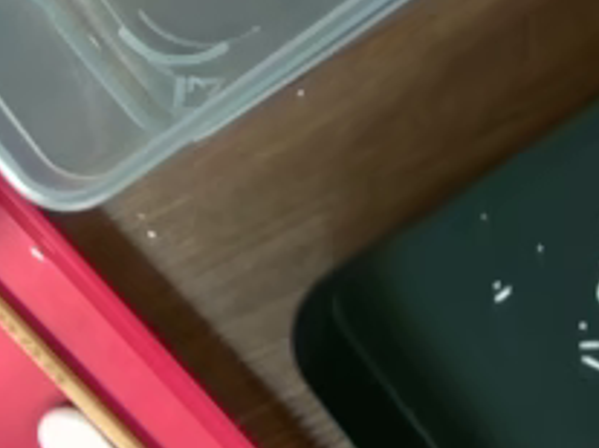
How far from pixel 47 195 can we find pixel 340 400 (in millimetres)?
147

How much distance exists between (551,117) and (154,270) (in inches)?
5.67

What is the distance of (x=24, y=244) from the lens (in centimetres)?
34.2

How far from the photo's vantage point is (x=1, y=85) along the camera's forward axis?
23.8 centimetres

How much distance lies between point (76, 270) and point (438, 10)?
6.16 inches

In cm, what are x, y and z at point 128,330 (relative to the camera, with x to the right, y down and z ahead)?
(-6.3, 3.9, 34.2)

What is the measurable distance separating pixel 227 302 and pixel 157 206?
0.042 metres

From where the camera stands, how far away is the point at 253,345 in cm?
34.3

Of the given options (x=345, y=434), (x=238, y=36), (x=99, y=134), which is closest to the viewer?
(x=99, y=134)

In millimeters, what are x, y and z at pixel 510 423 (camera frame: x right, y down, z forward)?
(68, 65, 338)

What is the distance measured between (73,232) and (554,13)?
0.180m

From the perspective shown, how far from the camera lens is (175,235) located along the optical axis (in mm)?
338

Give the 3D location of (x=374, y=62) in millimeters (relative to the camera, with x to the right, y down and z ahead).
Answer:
(24, -54, 317)

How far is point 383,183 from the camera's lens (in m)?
0.326

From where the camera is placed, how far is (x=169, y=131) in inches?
8.89

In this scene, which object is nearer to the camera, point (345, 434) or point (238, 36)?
point (238, 36)

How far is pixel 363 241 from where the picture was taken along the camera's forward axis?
1.087 ft

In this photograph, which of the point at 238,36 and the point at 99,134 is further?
the point at 238,36

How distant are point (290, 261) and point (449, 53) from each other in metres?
0.089

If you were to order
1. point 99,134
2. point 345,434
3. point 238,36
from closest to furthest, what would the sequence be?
1. point 99,134
2. point 238,36
3. point 345,434

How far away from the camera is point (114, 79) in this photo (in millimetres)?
320

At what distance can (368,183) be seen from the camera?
0.326m
